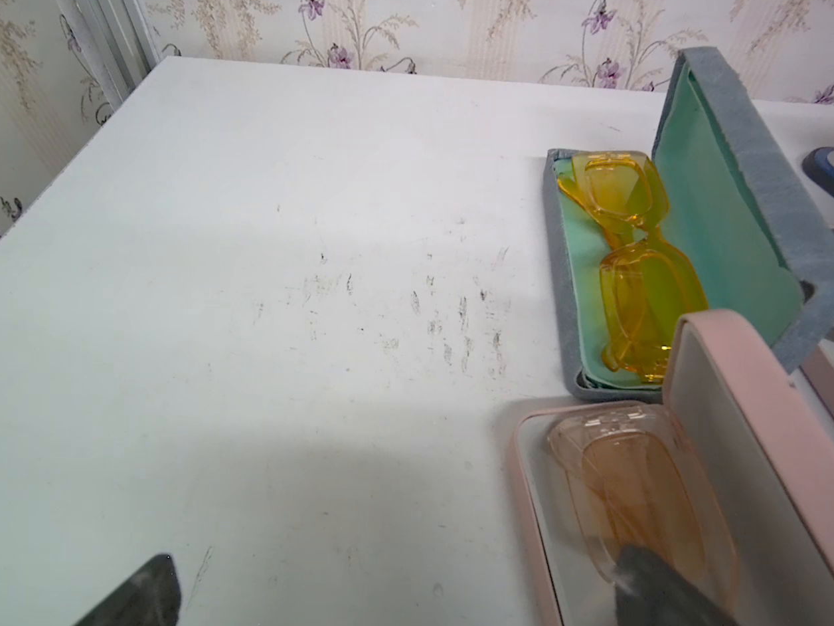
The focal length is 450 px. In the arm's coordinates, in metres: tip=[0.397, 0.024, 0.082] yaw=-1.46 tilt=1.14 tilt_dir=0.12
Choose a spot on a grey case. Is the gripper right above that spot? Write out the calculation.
Grey case: pixel (741, 203)
Where the gripper would land: (409, 623)
Offset right in the image ~ 0.130 m
Offset up in the image ~ 0.121 m
Image right, in the arm's axes = (cos(yaw), sin(yaw)) = (cos(-1.46), sin(-1.46)) = (0.111, -0.994)
Image up, in the arm's axes = (-sin(yaw), cos(yaw)) = (0.994, 0.111)
Move = offset right * image right + offset up * image up = 0.130 * (0.111, -0.994) + 0.121 * (0.994, 0.111) = (0.135, -0.116) m
Goal = tip + move = (0.397, 0.024) + (0.135, -0.116) = (0.532, -0.092) m
Length of the move = sqrt(0.135**2 + (-0.116)**2) = 0.178 m
Lined up (within 0.02 m)? 0.178 >= 0.02, so no
